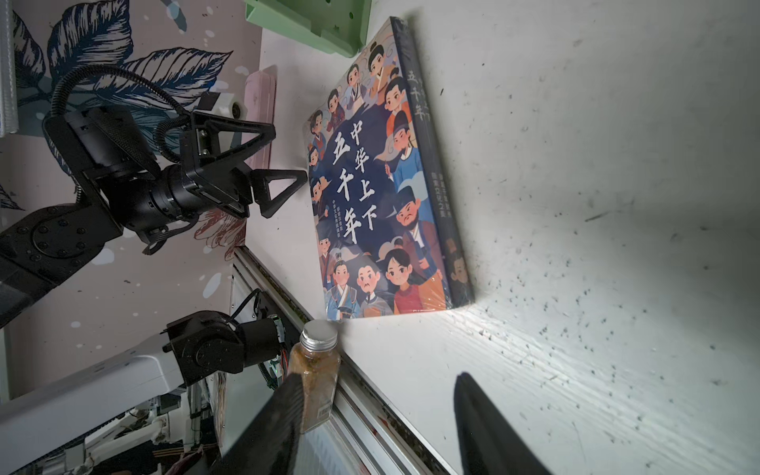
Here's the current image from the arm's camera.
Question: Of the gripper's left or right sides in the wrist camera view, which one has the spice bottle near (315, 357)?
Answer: Left.

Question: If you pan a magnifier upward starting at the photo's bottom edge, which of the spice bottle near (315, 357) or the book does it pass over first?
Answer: The spice bottle.

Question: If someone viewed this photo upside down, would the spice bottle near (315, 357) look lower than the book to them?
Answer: No.

